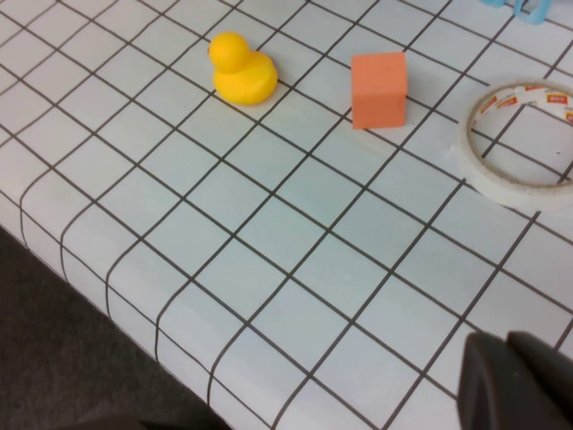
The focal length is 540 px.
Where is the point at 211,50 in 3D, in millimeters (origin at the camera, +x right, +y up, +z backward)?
(-48, 122, -389)

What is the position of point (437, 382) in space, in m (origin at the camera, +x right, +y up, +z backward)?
(0.087, -0.089, -0.299)

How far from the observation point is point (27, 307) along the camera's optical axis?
4.120 ft

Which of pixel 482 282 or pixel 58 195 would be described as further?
pixel 58 195

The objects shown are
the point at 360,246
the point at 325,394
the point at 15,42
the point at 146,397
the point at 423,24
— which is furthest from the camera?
the point at 146,397

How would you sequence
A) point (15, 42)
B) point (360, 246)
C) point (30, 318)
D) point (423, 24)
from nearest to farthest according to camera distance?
point (360, 246)
point (423, 24)
point (15, 42)
point (30, 318)

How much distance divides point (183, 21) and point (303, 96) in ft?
0.44

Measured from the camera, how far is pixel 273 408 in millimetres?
303

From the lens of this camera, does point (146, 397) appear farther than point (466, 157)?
Yes

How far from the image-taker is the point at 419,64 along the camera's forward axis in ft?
1.33

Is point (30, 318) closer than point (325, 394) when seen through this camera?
No

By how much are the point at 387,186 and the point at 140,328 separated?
0.19 m

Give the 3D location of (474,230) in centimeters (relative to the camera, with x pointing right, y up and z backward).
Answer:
(12.1, -0.6, -33.8)

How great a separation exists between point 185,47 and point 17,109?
0.466 feet

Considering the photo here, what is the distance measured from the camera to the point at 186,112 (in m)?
0.41

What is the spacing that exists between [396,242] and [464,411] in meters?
0.23

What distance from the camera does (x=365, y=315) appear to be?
32.0 cm

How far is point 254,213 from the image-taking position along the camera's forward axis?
36.3 cm

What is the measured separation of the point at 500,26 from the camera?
16.35 inches

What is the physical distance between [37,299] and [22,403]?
0.23 meters

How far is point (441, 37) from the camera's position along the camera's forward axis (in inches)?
16.44

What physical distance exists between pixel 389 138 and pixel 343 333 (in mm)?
144

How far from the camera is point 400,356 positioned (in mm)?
307
